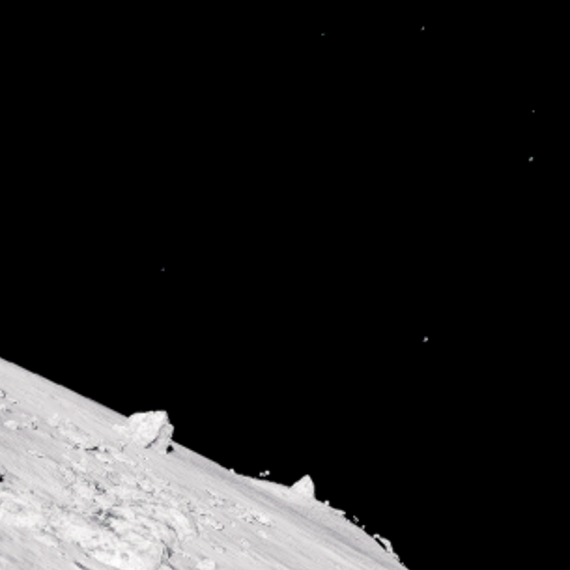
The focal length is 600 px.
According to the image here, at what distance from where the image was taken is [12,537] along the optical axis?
1559 cm

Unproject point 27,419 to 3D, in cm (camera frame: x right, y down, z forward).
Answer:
(-1279, 689, 2863)

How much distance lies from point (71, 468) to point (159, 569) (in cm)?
767

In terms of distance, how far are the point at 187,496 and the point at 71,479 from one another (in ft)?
27.1

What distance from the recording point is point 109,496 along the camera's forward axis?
22313 mm

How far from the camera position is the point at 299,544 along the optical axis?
99.0 ft

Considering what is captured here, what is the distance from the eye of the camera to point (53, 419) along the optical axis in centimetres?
3033

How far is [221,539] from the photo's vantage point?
79.8 ft

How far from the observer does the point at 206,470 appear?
129ft

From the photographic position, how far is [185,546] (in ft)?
70.0

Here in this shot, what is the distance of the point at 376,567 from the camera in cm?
3581

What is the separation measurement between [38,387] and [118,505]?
21.1 m

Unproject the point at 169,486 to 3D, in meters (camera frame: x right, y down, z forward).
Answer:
(-5.90, 10.47, 28.89)

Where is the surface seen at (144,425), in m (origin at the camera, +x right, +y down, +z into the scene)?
(-8.71, 9.00, 35.96)

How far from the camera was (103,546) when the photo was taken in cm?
1731

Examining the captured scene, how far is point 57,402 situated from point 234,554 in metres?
19.0

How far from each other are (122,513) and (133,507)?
102cm
